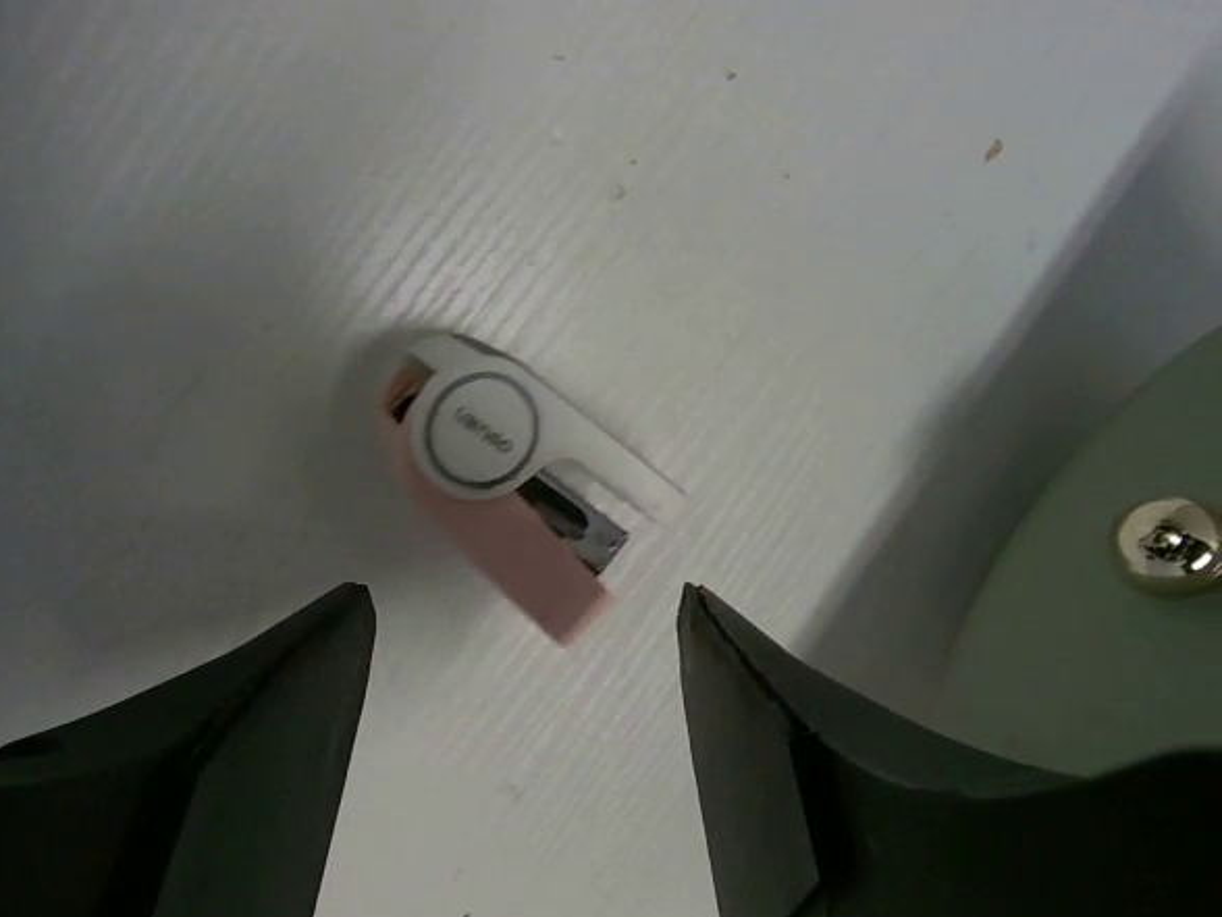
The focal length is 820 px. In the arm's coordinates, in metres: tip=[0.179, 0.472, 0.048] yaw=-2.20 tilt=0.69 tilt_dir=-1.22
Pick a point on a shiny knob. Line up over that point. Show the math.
Shiny knob: pixel (1169, 539)
Going straight down, the gripper lands at: (503, 581)
Offset right in the picture ≈ 0.139 m
Offset up in the picture ≈ 0.003 m
Picture right, in the arm's axes = (cos(yaw), sin(yaw)) = (cos(-2.20), sin(-2.20)) = (-0.589, -0.808)
Picture up, in the arm's axes = (-sin(yaw), cos(yaw)) = (0.808, -0.589)
Move = offset right × picture right + offset up × picture up = 0.139 × (-0.589, -0.808) + 0.003 × (0.808, -0.589) = (-0.079, -0.114) m
Goal = tip + move = (0.179, 0.472) + (-0.079, -0.114) = (0.100, 0.358) m
Distance to move = √((-0.079)² + (-0.114)²) = 0.139 m
Lined up before the move (within 0.02 m)? 0.139 ≥ 0.02, so no
